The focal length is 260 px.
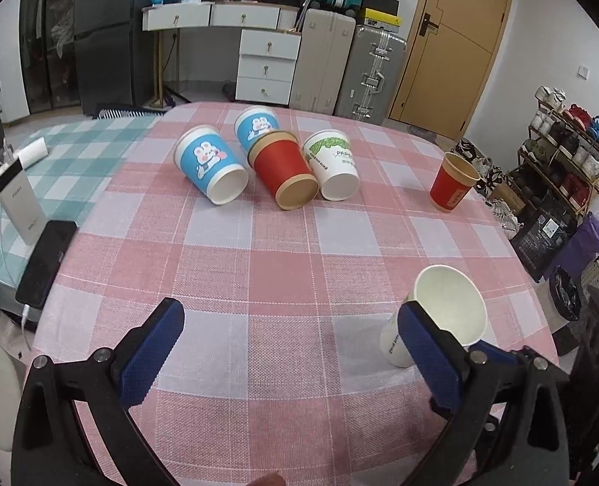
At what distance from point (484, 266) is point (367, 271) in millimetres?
238

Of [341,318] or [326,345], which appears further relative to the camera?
[341,318]

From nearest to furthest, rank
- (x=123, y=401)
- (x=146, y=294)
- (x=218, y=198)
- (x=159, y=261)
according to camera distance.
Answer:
1. (x=123, y=401)
2. (x=146, y=294)
3. (x=159, y=261)
4. (x=218, y=198)

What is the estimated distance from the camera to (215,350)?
0.208 m

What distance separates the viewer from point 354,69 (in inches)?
55.79

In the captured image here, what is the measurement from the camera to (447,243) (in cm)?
36.4

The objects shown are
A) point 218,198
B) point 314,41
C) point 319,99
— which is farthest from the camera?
point 319,99

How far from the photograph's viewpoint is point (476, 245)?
38.0 cm

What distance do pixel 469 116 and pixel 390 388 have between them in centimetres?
330.8

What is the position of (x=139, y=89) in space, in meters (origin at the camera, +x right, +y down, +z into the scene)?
(-1.268, -1.202, 1.473)

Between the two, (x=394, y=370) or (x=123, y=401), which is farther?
(x=394, y=370)

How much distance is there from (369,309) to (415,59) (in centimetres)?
265.2

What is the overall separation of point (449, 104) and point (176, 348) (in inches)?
124.22

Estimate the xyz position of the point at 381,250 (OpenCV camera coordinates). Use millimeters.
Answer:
(107, 10, 326)

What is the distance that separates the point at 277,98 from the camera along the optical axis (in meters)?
1.616

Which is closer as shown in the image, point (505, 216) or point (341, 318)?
point (341, 318)

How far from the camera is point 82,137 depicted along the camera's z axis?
0.541m

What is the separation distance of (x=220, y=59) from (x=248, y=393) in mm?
2420

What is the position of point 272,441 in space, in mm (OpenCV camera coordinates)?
(-21, 165, 164)

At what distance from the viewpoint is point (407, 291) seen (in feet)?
0.951

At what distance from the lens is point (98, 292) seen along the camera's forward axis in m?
0.210

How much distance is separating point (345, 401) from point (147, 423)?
6.90 inches

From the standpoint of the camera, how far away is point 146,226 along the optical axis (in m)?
0.279
